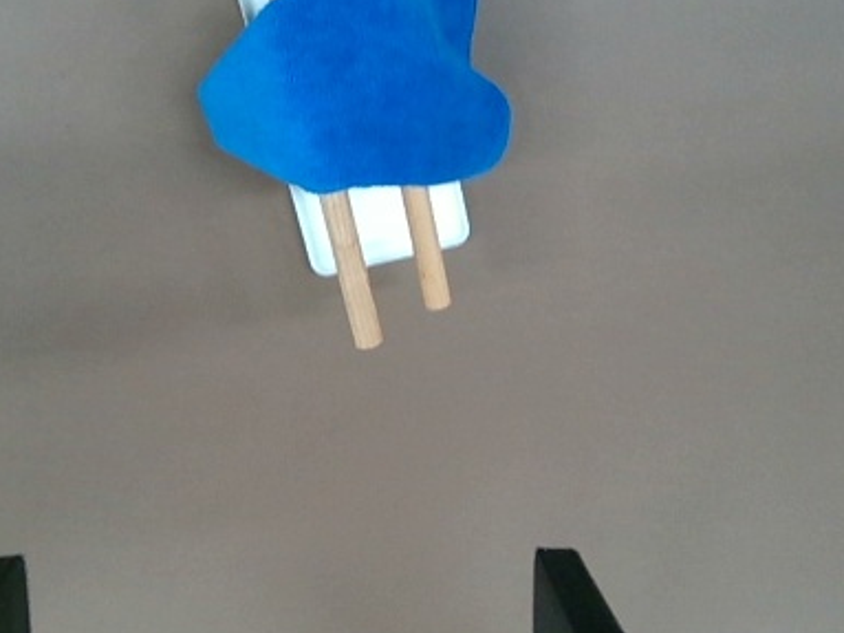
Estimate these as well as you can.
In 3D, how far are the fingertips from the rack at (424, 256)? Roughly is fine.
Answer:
12 inches
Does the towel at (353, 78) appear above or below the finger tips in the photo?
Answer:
above
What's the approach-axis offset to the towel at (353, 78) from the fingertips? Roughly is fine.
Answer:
10 inches
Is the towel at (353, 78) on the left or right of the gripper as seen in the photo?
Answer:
right
